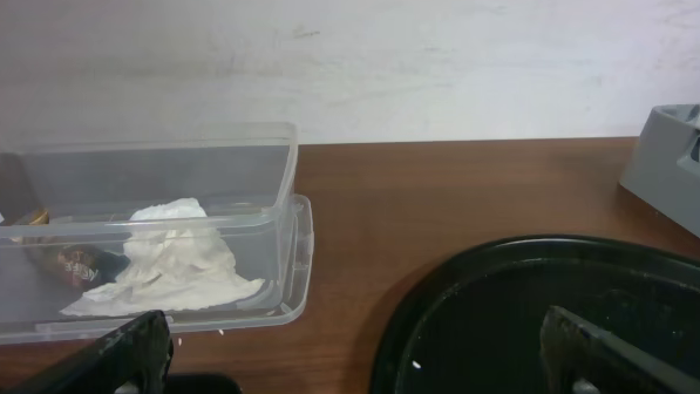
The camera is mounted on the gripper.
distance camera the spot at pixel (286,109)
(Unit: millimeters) 598 mm
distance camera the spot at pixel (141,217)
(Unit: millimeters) 390 mm
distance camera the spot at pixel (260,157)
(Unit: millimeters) 427 mm
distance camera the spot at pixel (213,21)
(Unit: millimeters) 528 mm
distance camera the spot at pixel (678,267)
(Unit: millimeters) 331 mm
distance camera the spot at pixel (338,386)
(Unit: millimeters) 264 mm
